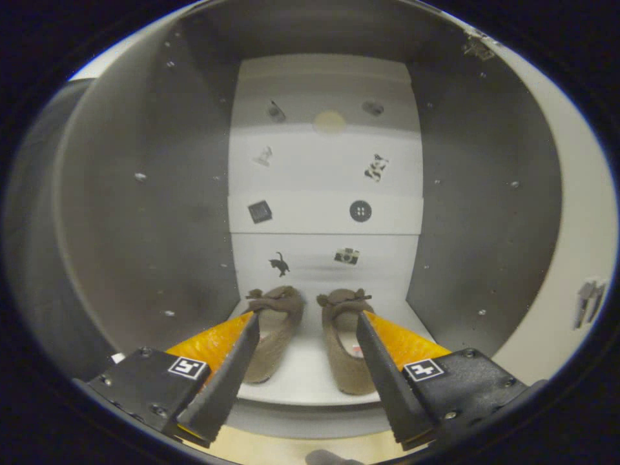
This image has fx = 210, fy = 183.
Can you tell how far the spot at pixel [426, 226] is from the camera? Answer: ~33.8 cm
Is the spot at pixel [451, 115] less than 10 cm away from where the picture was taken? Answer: no
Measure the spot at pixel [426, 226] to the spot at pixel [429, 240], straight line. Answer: ~3.0 cm
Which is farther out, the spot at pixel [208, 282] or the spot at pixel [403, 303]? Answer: the spot at pixel [403, 303]
